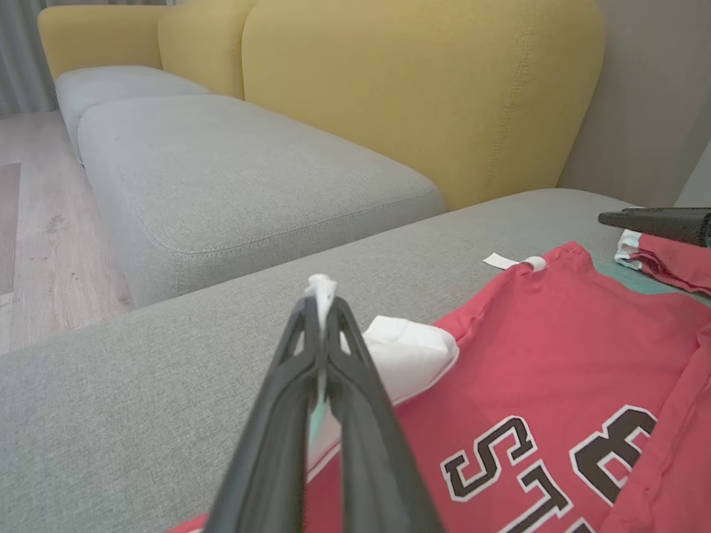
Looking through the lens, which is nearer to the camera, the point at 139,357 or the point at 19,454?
the point at 19,454

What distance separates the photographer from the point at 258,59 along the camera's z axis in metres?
1.255

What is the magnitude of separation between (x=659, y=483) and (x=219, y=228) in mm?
481

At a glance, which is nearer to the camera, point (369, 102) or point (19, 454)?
point (19, 454)

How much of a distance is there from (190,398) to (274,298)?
12.0 cm

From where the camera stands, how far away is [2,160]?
157.5 centimetres

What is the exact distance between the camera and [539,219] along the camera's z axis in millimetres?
506

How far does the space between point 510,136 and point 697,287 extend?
16.01 inches

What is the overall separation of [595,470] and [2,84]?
3.636 meters

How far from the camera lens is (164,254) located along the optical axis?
18.05 inches

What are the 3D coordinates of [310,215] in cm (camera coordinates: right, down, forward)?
(-6.9, -7.7, 54.5)

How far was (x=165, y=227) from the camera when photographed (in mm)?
484

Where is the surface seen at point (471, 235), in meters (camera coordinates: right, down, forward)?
(0.139, -0.038, 0.452)

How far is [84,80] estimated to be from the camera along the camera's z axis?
149.3cm

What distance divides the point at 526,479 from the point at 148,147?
81.2 cm

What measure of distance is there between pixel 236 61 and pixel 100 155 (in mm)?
827

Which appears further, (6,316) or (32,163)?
(32,163)

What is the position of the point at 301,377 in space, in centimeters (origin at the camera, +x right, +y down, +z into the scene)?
(-1.1, 2.3, 7.3)

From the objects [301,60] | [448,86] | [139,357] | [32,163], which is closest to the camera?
[139,357]

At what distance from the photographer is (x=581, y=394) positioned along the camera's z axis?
24.4 cm

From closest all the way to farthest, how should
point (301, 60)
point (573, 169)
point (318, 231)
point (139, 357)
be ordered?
point (139, 357) → point (318, 231) → point (573, 169) → point (301, 60)

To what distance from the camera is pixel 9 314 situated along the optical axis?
754mm

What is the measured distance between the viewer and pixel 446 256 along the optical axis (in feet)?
1.304
